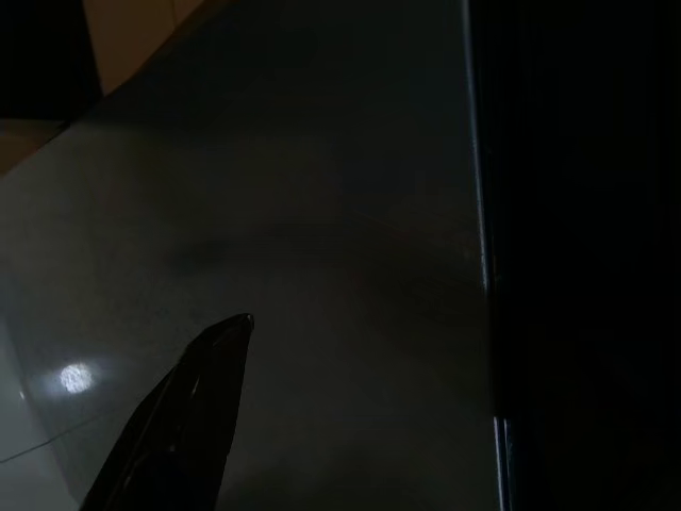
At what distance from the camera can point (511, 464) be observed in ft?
0.326

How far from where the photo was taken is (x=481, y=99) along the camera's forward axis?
0.089m

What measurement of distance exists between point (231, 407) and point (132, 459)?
0.096ft

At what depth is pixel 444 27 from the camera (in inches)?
3.53

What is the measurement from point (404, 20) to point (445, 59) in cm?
1.3

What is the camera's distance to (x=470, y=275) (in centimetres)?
9.8

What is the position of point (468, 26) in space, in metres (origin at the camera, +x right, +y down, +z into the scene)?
(0.027, -0.046, 0.087)

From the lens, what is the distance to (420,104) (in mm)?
97

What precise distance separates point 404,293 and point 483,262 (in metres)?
0.022

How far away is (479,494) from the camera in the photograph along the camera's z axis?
0.107 meters

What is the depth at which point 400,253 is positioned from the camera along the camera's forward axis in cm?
10.9

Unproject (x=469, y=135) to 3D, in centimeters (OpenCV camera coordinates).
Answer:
(2.8, -2.4, 9.1)

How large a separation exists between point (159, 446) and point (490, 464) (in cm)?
7.7

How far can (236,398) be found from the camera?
100 mm

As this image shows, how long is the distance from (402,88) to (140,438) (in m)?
0.087

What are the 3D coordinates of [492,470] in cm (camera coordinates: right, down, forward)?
(3.7, 5.3, 10.3)

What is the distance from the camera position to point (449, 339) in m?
0.104

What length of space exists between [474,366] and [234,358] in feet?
0.187
